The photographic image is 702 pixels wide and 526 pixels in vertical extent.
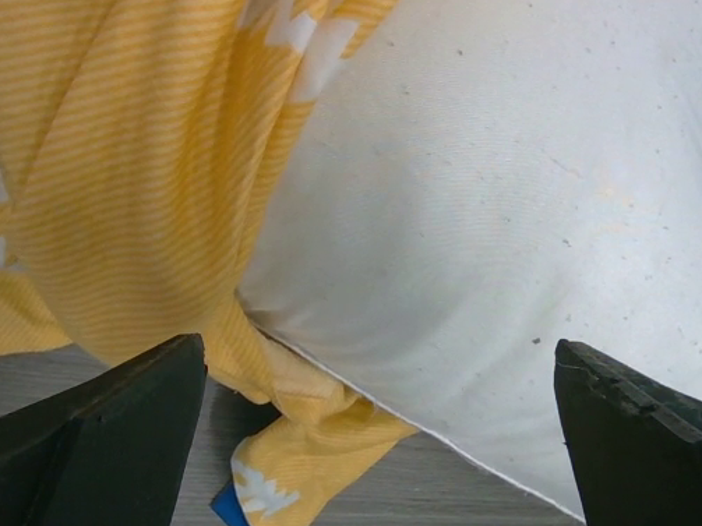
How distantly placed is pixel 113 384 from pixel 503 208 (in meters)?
0.122

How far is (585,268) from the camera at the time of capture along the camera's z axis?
0.198 meters

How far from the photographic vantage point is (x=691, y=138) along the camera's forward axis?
21.8 centimetres

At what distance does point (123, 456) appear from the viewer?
0.343ft

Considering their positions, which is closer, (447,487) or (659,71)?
(659,71)

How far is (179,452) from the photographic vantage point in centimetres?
13.3

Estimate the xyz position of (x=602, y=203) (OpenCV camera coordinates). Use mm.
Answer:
(85, -20, 198)

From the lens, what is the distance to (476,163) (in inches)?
7.07

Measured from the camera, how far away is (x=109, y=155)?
0.135 m

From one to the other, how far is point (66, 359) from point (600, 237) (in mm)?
249

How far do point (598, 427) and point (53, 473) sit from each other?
94 millimetres

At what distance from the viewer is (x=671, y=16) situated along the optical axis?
21.4cm

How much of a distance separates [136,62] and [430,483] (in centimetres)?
33.6

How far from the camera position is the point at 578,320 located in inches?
7.90

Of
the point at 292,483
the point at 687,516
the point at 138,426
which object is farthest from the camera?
the point at 292,483

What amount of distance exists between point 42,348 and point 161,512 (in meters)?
0.200

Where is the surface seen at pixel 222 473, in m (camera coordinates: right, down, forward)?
(-0.070, 0.116, 0.333)

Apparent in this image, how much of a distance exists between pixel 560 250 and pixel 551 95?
1.95 inches

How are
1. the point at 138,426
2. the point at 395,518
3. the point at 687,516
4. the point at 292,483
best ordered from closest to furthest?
1. the point at 687,516
2. the point at 138,426
3. the point at 292,483
4. the point at 395,518

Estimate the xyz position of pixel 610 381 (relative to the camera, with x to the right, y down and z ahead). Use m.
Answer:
(0.048, 0.022, 0.108)

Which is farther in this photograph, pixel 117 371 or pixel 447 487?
pixel 447 487

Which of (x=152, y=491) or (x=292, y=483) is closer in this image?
(x=152, y=491)

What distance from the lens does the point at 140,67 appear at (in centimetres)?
13.0
